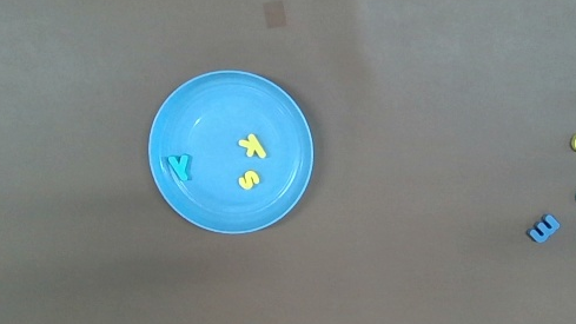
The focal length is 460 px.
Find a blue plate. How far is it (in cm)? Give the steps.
Location: (202, 166)
Edge pixels: (149, 151), (312, 151)
Size in the image = 312 - 149 = 163 px
Actual size ≈ 19.8 cm
Depth = focal length × actual size / size in the image = 460 × 19.8 / 163 = 55.9 cm
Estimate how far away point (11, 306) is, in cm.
60.5
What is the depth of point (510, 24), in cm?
55.3
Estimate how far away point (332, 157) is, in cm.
57.8
